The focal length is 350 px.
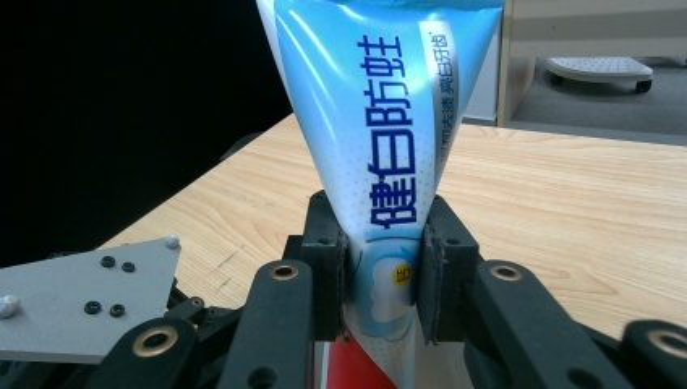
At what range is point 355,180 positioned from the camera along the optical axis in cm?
7.8

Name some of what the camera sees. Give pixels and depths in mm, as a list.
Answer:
- tube (381, 122): 75 mm

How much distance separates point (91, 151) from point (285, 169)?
103.5cm

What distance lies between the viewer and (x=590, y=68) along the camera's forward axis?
5.008 feet

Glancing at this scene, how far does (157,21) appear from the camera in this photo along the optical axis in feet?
3.84

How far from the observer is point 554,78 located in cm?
174.9

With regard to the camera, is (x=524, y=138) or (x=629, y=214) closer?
(x=629, y=214)

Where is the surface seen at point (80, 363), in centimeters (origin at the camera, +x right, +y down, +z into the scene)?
(-8.0, 5.1, 10.6)

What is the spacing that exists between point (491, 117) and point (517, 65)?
0.23 meters

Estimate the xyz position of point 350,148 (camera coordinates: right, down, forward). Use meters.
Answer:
(0.002, -0.010, 0.076)

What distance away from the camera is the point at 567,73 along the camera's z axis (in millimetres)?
1597

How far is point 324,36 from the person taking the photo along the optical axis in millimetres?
74

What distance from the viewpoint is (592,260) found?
0.23 meters

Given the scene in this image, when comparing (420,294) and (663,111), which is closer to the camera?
(420,294)

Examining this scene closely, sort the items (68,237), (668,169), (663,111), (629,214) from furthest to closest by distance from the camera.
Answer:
(663,111) > (68,237) > (668,169) > (629,214)

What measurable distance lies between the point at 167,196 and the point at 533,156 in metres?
1.38

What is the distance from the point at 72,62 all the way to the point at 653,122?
196.5 centimetres

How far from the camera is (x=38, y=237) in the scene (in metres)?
1.07
